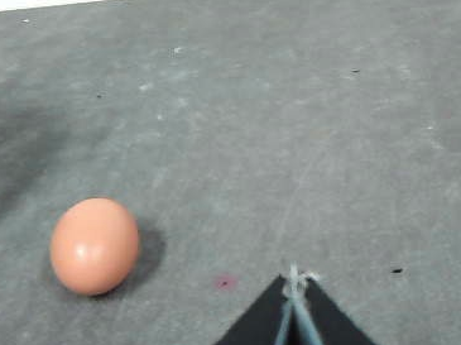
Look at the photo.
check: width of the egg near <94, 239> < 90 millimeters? yes
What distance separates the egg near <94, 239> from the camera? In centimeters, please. 28
